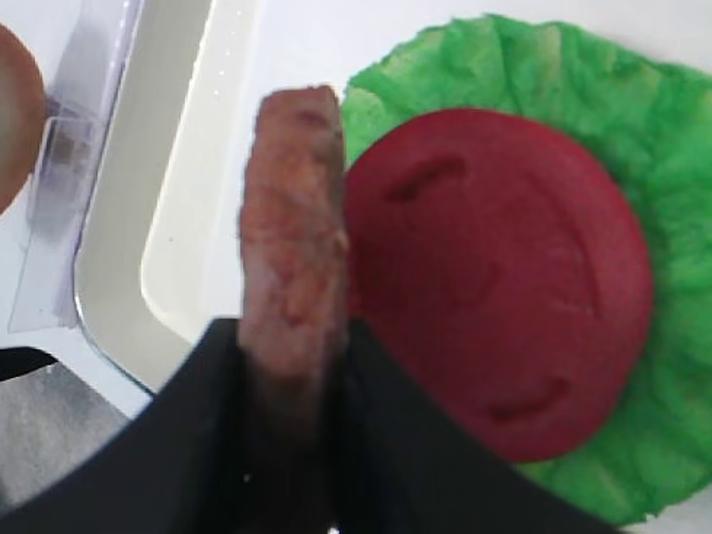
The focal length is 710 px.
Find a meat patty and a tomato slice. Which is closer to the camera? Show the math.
Meat patty: pixel (291, 230), depth ≈ 10.1 cm
Tomato slice: pixel (503, 281), depth ≈ 16.2 cm
Depths: 10.1 < 16.2
Closer: meat patty
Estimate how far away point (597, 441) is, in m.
0.16
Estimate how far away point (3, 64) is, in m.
0.27
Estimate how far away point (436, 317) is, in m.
0.17
